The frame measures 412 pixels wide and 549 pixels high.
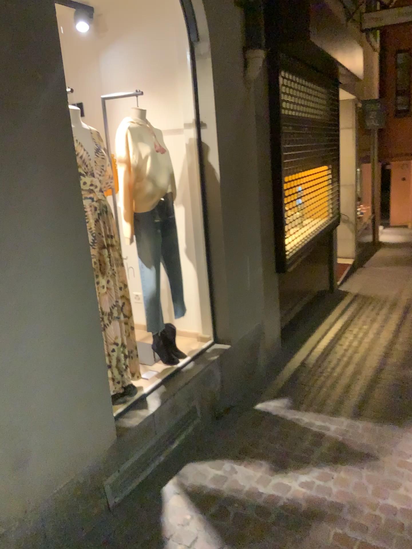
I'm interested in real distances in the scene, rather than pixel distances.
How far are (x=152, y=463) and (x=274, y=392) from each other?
50.0 inches

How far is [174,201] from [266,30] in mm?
1464

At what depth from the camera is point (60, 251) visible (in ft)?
6.29

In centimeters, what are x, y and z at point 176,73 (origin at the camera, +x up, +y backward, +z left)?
(129, -304, 19)

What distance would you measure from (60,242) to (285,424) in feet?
6.45

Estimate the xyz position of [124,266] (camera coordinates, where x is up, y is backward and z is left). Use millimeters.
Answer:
(15, -2730, 479)

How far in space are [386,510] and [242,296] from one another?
1.67 meters

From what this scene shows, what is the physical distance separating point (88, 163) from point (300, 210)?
9.12 ft

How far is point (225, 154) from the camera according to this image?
3145 mm

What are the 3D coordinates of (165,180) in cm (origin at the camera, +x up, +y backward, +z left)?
(54, -282, 24)

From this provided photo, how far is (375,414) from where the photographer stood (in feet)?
10.4

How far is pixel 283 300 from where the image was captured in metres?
4.76

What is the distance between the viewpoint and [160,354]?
10.1 ft

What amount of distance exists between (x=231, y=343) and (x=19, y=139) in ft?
7.10

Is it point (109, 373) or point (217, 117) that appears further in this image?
point (217, 117)

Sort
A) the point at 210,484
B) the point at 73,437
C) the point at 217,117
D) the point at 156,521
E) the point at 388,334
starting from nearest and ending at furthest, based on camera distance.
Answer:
the point at 73,437 < the point at 156,521 < the point at 210,484 < the point at 217,117 < the point at 388,334

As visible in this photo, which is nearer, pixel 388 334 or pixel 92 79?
pixel 92 79

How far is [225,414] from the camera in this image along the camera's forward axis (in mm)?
3195

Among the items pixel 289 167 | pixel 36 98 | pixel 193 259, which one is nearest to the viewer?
pixel 36 98

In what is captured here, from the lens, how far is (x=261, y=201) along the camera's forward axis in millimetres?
3738

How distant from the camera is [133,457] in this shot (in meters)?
2.39

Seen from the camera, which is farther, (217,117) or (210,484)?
(217,117)

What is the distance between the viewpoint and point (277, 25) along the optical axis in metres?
3.48
